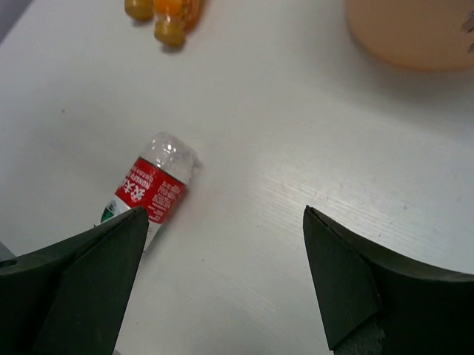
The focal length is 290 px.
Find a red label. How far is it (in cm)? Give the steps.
Position in the image: (149, 188)
Opposite edges: (127, 175), (171, 205)
Size in pixels = sqrt((171 - 127)**2 + (205 - 175)**2) = 53 px
True size ~ 5.7 cm
Distance = focal length * true size / size in pixels = 290 * 5.7 / 53 = 31.2 cm
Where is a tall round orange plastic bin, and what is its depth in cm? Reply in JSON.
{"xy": [422, 35], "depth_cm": 27.0}
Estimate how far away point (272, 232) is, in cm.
31.1
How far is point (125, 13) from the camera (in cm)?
48.4
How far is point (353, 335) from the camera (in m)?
0.09
